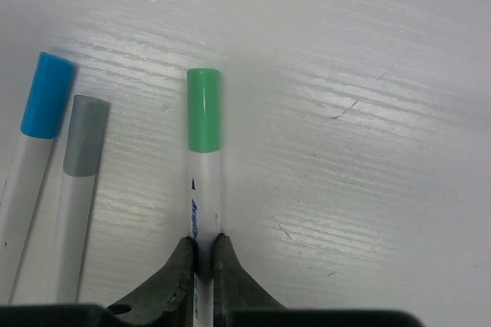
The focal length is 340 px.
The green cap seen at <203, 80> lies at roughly 120 millimetres from the camera.
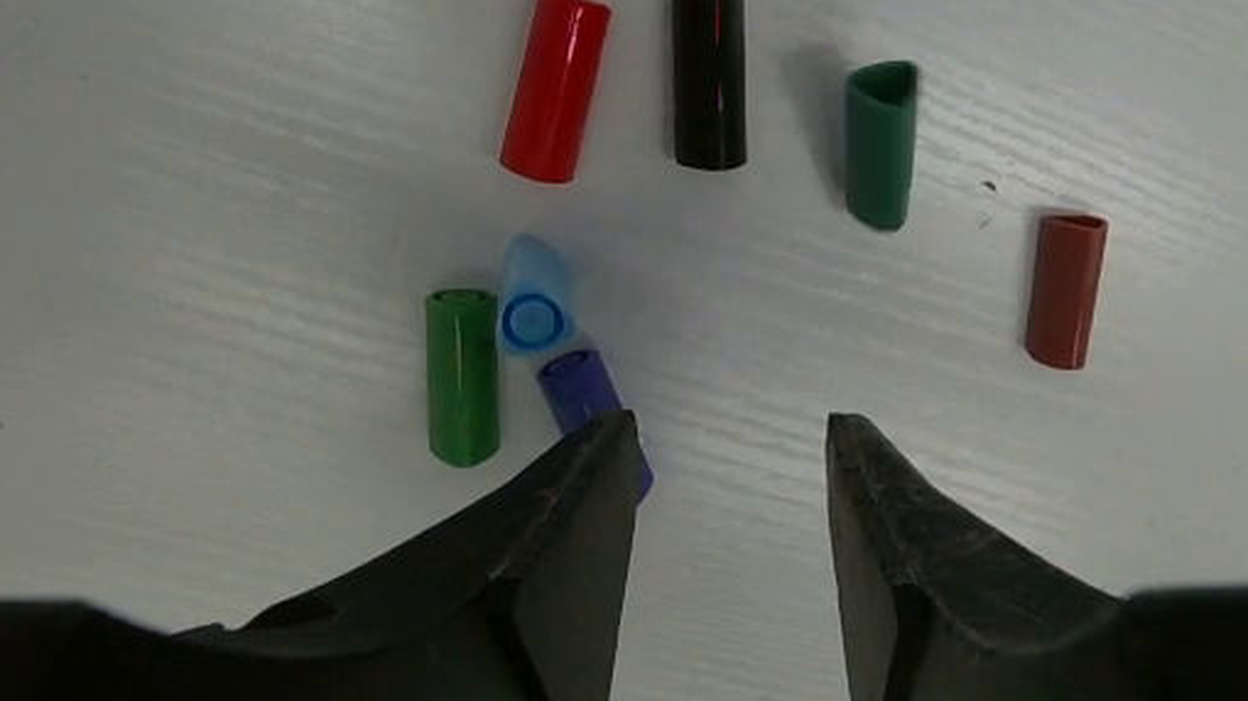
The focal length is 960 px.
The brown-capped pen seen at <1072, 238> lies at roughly 188 millimetres from the camera.
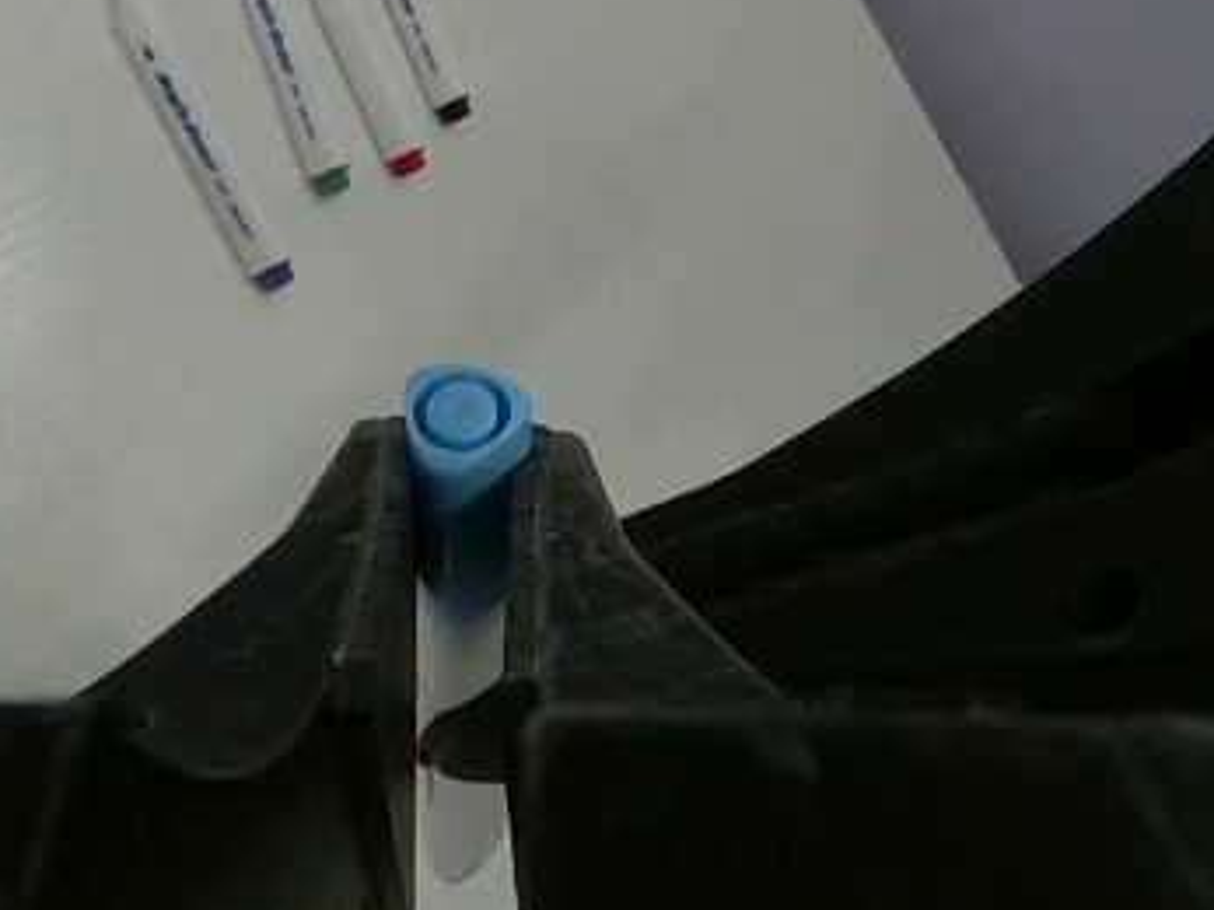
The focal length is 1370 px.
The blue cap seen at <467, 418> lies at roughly 126 millimetres from the camera.
